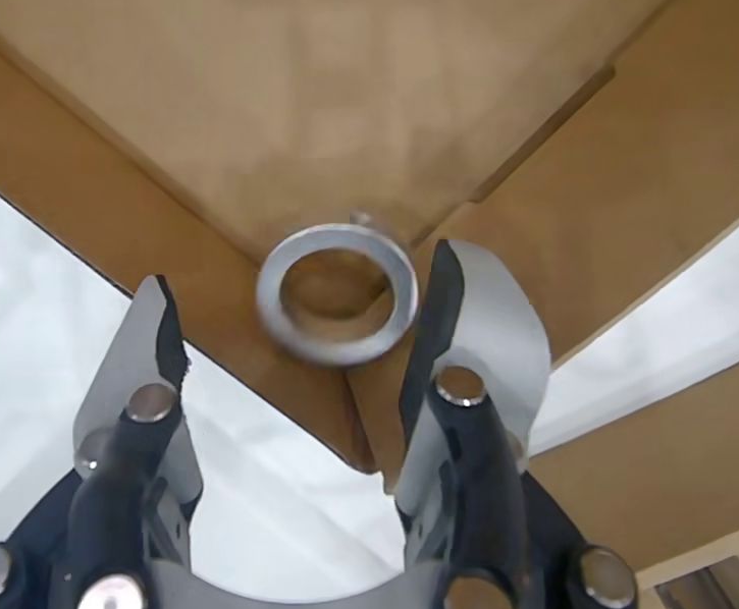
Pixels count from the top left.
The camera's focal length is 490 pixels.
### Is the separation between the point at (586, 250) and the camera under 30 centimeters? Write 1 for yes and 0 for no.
1

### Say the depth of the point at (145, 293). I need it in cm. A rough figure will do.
About 11 centimeters.

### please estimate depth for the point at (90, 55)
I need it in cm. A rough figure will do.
About 16 centimeters.

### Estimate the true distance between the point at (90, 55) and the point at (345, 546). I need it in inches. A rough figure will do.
About 10 inches.

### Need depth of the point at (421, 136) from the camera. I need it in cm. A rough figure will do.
About 18 centimeters.

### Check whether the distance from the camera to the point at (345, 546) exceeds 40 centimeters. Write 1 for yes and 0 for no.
0

